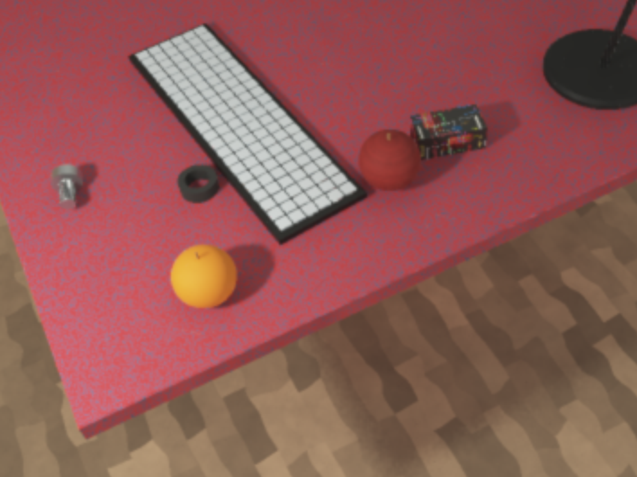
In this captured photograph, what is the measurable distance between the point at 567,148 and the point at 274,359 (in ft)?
2.94

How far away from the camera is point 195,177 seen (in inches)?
44.09

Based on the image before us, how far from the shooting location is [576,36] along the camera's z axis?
121.6 centimetres

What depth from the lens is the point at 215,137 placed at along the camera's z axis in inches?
45.18

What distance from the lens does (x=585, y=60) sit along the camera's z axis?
1.18 metres

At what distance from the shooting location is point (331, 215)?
1.06 metres

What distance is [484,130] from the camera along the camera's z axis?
108.8 cm

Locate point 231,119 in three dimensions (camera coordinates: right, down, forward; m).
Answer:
(-0.119, -0.163, 1.169)

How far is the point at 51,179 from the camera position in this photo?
43.66 inches

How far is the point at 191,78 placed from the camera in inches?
48.32

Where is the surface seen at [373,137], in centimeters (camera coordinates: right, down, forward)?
(6.9, -12.7, 105.0)

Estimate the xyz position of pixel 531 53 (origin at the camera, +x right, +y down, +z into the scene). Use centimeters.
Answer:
(31.7, -27.7, 122.8)

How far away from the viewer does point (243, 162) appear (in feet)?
3.66

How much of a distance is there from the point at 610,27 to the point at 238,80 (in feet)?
1.87

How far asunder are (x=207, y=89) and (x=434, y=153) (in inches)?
13.50

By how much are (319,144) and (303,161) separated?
0.04 meters
